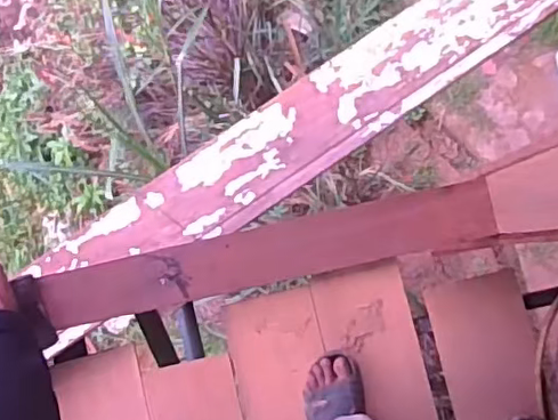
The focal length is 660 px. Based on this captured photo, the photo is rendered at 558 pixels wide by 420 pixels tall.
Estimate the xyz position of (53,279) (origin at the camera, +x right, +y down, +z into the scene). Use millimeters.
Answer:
(-270, 82, 772)

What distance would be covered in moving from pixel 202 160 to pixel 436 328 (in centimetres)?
62.0

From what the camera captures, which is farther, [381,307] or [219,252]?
[381,307]

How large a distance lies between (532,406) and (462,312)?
23.6 centimetres

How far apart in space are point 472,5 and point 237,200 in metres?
0.660

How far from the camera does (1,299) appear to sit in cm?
68.6

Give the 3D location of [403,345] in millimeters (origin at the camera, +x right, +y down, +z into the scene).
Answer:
(265, 291, 1455)

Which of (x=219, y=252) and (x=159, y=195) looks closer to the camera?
(x=219, y=252)

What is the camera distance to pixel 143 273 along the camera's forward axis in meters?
0.771

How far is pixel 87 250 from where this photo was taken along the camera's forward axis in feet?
4.491

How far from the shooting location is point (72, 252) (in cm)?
137.1

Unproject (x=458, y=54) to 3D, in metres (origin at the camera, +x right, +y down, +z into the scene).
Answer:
(0.378, -0.332, 1.430)

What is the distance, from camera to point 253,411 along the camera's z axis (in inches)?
56.63

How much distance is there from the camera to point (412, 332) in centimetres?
145.8

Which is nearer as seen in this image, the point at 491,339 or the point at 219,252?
the point at 219,252

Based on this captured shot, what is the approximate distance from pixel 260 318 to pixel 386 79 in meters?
0.586

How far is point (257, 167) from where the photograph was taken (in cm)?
140.0

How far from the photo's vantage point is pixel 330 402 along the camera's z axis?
1.386m

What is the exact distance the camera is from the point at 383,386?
1450 millimetres

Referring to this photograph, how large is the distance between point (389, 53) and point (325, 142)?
0.241 metres

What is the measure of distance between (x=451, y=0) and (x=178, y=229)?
30.20 inches
